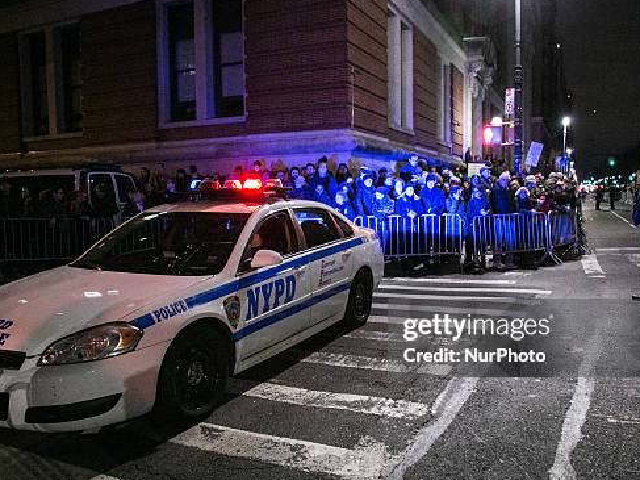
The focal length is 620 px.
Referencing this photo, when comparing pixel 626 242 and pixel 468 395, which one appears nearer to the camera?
pixel 468 395

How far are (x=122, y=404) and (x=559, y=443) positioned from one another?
2861mm

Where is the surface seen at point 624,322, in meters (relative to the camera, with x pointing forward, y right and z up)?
(7.49, 3.69, -1.00)

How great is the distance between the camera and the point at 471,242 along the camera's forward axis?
1225cm

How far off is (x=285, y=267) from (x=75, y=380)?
2.28 m

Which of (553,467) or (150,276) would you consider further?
(150,276)

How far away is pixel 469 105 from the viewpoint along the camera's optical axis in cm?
2886

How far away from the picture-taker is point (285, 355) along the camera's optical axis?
641cm

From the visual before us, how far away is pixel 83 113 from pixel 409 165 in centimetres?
992

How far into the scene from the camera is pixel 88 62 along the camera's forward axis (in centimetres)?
1829

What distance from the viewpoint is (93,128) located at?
18.4m

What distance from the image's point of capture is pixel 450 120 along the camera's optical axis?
25565 mm

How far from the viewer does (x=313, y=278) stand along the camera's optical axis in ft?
20.1

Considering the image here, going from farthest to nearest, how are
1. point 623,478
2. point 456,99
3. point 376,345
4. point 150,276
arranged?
1. point 456,99
2. point 376,345
3. point 150,276
4. point 623,478

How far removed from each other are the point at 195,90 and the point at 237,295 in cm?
1343

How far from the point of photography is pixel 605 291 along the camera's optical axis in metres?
9.66

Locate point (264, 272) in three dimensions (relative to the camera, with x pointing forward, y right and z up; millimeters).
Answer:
(5314, -475, -283)

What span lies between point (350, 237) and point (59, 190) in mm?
7549

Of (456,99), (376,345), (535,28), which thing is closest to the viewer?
(376,345)

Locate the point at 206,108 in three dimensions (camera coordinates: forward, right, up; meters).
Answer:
(16.78, -3.06, 3.56)

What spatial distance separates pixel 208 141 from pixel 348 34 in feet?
15.1

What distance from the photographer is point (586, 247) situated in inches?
630

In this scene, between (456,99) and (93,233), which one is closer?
(93,233)
